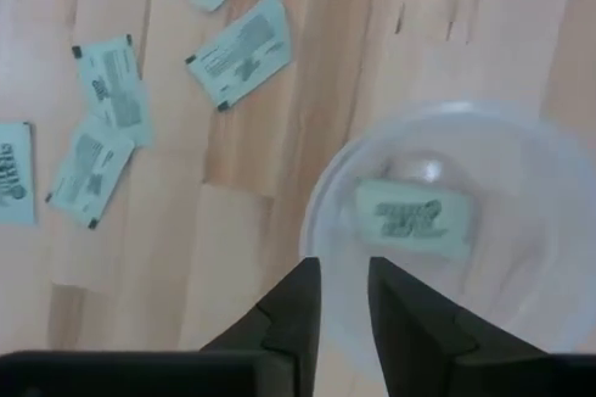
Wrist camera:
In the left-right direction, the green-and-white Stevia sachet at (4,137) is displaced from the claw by 8 inches to the left.
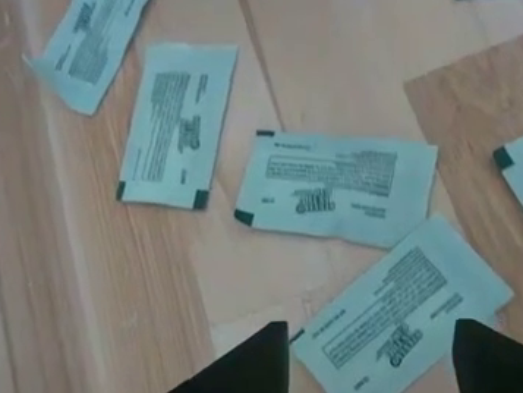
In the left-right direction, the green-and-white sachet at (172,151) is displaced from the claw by 3 inches to the left.
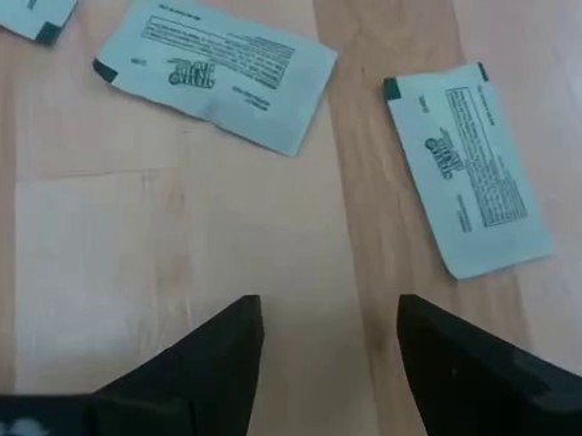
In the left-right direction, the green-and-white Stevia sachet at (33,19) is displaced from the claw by 3 inches to the left.
